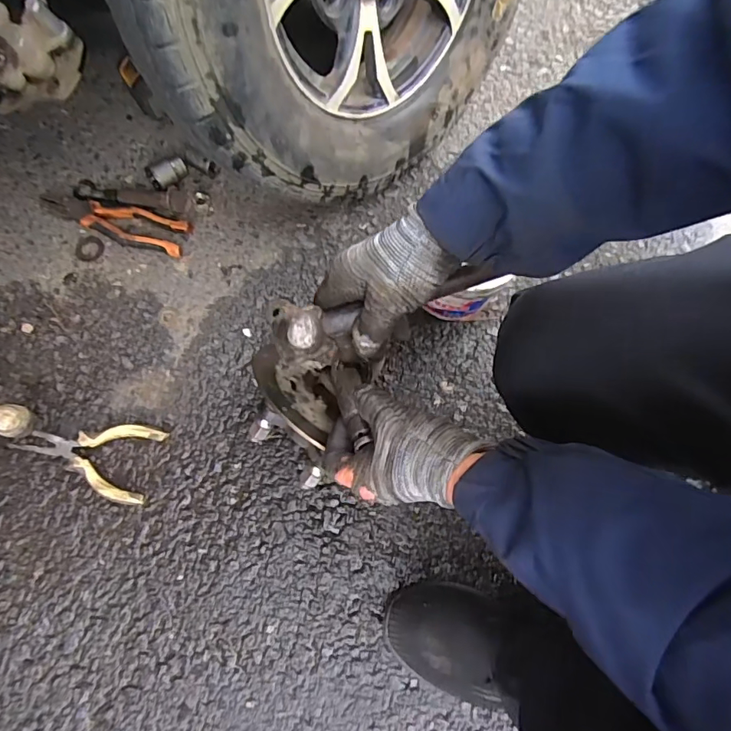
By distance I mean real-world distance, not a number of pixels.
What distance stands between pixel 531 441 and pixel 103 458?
47.2cm

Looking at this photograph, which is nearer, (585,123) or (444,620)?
(585,123)

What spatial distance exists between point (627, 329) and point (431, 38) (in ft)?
1.39

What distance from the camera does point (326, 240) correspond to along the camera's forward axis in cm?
64.2

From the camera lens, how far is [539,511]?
0.907 ft

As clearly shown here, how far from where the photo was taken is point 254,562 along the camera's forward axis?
1.748 feet

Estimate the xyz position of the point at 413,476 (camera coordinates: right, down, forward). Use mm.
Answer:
(34, 79, 349)

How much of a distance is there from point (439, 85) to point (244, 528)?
556 mm

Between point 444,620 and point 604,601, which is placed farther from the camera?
point 444,620

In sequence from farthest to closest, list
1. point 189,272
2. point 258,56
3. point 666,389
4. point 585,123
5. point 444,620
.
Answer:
point 189,272 → point 444,620 → point 258,56 → point 666,389 → point 585,123

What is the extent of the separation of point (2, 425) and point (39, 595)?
18.6cm

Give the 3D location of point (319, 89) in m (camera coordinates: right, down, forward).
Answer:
(-0.046, -0.278, 0.494)

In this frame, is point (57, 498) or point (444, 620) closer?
point (444, 620)

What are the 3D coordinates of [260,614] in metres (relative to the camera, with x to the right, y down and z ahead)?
(-0.112, 0.264, 0.520)

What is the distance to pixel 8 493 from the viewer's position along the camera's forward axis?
1.800 ft

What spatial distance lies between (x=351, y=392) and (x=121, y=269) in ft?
1.29

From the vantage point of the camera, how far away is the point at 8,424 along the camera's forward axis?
1.654ft

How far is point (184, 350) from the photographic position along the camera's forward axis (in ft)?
1.96

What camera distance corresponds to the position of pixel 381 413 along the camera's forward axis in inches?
14.24

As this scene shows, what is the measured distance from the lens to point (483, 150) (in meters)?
0.32

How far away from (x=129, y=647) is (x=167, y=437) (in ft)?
0.71

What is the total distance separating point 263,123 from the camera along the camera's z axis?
1.441 ft

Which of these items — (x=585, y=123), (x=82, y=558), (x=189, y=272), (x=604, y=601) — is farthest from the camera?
(x=189, y=272)
